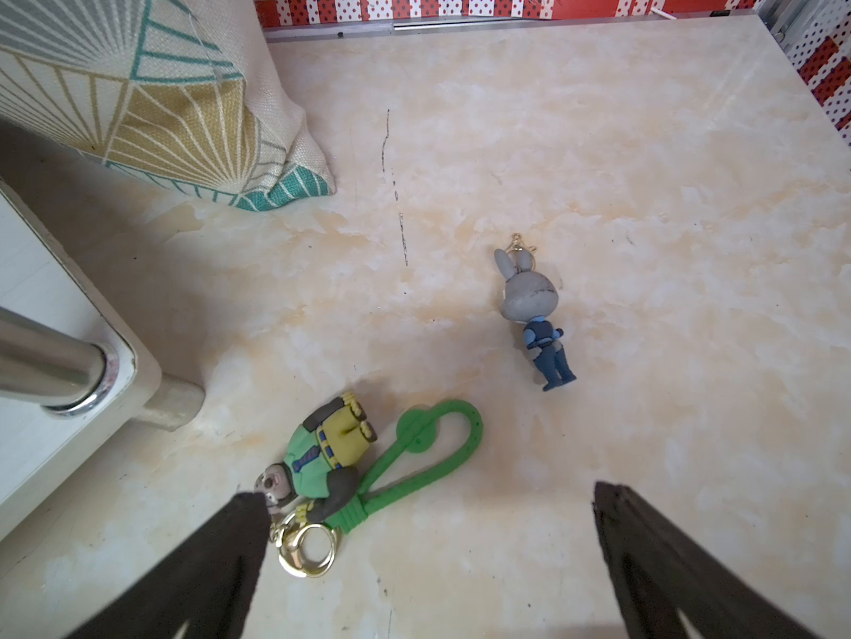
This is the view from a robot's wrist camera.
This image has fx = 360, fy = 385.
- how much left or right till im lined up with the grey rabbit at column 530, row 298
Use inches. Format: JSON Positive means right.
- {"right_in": 2.2}
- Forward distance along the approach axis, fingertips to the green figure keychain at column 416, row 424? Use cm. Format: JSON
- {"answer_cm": 9.1}
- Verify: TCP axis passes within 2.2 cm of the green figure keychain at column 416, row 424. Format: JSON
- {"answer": false}
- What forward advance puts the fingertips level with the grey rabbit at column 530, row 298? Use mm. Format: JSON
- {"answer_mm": 126}
